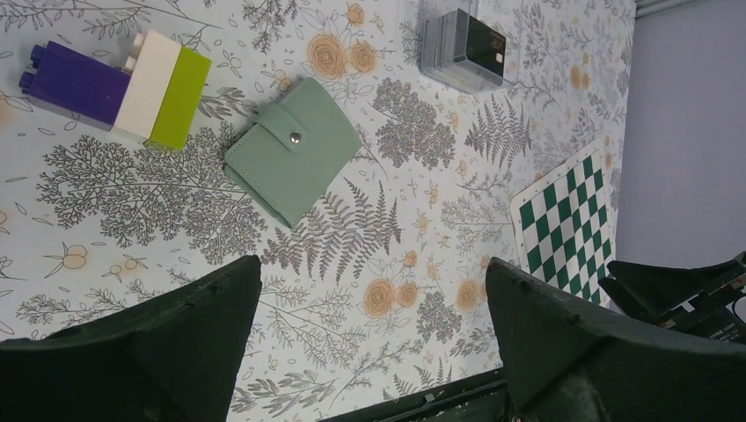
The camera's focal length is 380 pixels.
Operator: how far till the fingertips are even with the lime-green block
[inches] A rough figure will do. Spell it out.
Robot: five inches
Operator: How far must you still advance to be level with the sage-green folding card holder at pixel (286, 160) in inches? A rough figure will do. Spell it out.
Robot: six inches
Operator: Please say whether the lime-green block lies to the right of the robot's hand. Reply YES or NO.
Robot: NO
Operator: Sideways move to line up with the sage-green folding card holder, please. [inches] A rough figure will do. Spell it out.
Robot: left three inches
